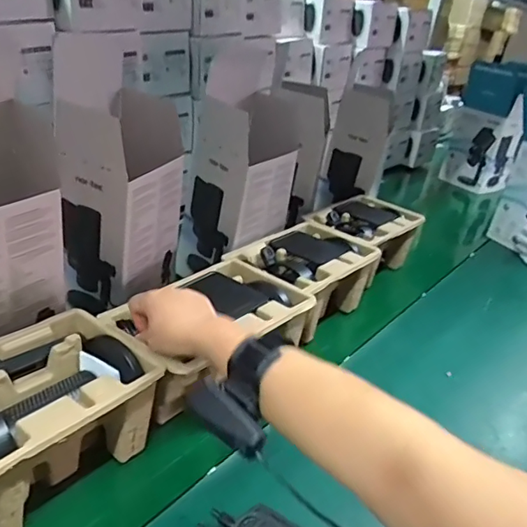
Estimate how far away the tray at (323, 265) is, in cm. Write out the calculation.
Edges: (222, 260), (380, 251)
True span ≈ 25.0 cm
Span in the image = √((380 − 222)² + (260 − 251)²) = 158 px
Focal length ≈ 510 px
Depth = focal length × true span / span in the image = 510 × 25.0 / 158 = 80.7 cm
